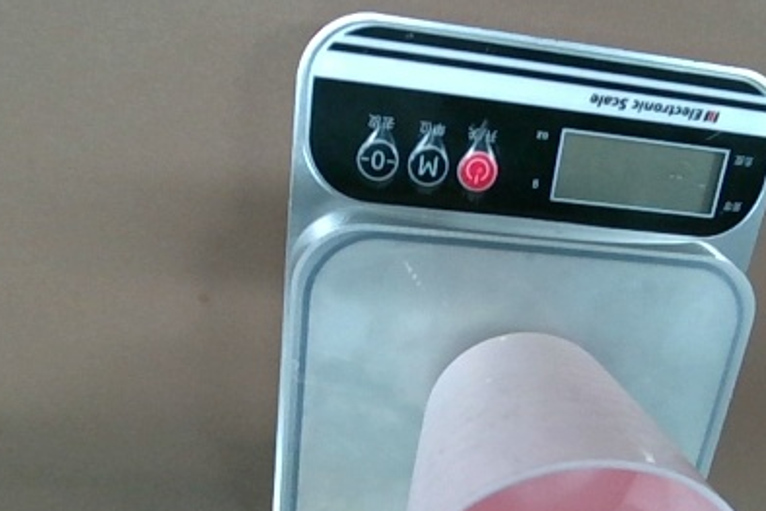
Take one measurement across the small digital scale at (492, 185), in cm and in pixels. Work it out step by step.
Actual size ~ 14.4 cm
Edge pixels: (285, 319), (742, 350)
Size in pixels = sqrt((742 - 285)**2 + (350 - 319)**2) = 458 px
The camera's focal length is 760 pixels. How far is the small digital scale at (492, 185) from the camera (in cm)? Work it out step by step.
Depth = focal length * actual size / size in pixels = 760 * 14.4 / 458 = 23.9 cm
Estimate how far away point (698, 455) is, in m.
0.26
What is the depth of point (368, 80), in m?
0.21
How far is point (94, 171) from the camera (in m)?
0.22
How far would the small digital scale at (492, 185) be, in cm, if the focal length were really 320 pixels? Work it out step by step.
Depth = focal length * actual size / size in pixels = 320 * 14.4 / 458 = 10.1 cm
